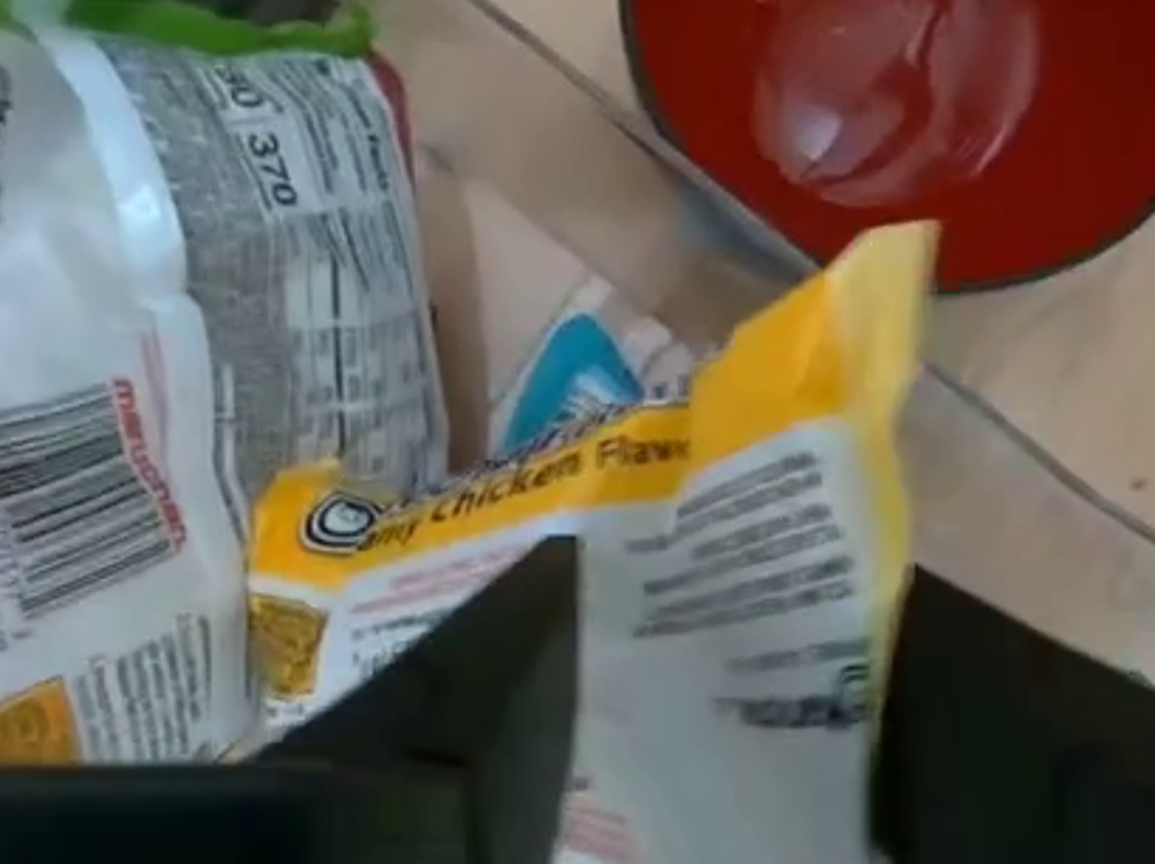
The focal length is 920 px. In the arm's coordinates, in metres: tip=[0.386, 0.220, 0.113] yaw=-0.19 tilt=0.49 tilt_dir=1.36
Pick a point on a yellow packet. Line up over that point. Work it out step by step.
Yellow packet: at (667, 602)
Where the gripper would land: (690, 561)
Offset right in the picture ≈ -0.003 m
Offset up in the picture ≈ -0.004 m
Picture right, in the arm's axes = (cos(yaw), sin(yaw)) = (cos(-0.19), sin(-0.19)) = (0.982, -0.189)
Picture up, in the arm's axes = (-sin(yaw), cos(yaw)) = (0.189, 0.982)
Move = offset right × picture right + offset up × picture up = -0.003 × (0.982, -0.189) + (-0.004) × (0.189, 0.982) = (-0.004, -0.003) m
New position = tip + move = (0.386, 0.220) + (-0.004, -0.003) = (0.382, 0.217) m
Distance to move = √((-0.004)² + (-0.003)²) = 0.005 m
Lined up already (within 0.02 m)? 0.005 < 0.02, so yes
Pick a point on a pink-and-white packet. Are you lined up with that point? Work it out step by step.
Pink-and-white packet: at (7, 393)
Where the gripper would land: (690, 561)
Offset right in the picture ≈ -0.091 m
Offset up in the picture ≈ 0.021 m
Picture right, in the arm's axes = (cos(yaw), sin(yaw)) = (cos(-0.19), sin(-0.19)) = (0.982, -0.189)
Picture up, in the arm's axes = (-sin(yaw), cos(yaw)) = (0.189, 0.982)
Move = offset right × picture right + offset up × picture up = -0.091 × (0.982, -0.189) + 0.021 × (0.189, 0.982) = (-0.085, 0.038) m
New position = tip + move = (0.386, 0.220) + (-0.085, 0.038) = (0.301, 0.258) m
Distance to move = √((-0.085)² + 0.038²) = 0.093 m
Lined up (within 0.02 m)? 0.093 ≥ 0.02, so no
